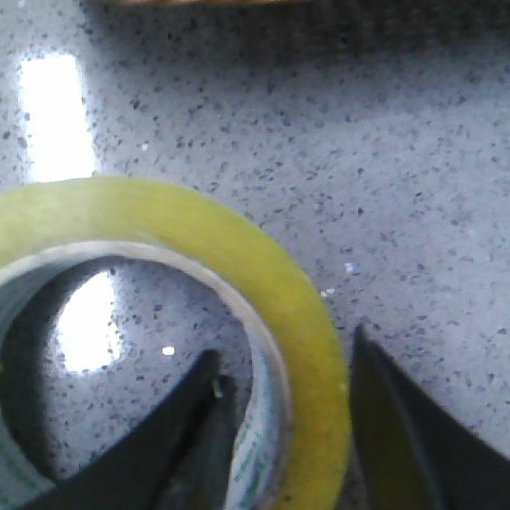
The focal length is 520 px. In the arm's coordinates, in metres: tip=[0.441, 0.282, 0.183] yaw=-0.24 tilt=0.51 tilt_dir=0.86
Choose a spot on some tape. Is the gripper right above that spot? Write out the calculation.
Tape: at (9, 243)
Where the gripper would land: (286, 381)
Error right in the picture ≈ -0.060 m
Error up in the picture ≈ 0.033 m
Picture right, in the arm's axes = (cos(yaw), sin(yaw)) = (cos(-0.24), sin(-0.24)) = (0.971, -0.238)
Picture up, in the arm's axes = (-sin(yaw), cos(yaw)) = (0.238, 0.971)
Move = error right × picture right + error up × picture up = -0.060 × (0.971, -0.238) + 0.033 × (0.238, 0.971) = (-0.050, 0.046) m
Goal = tip + move = (0.441, 0.282) + (-0.050, 0.046) = (0.391, 0.328) m
Length of the move = √((-0.050)² + 0.046²) = 0.068 m
Lined up (within 0.02 m)? 0.068 ≥ 0.02, so no
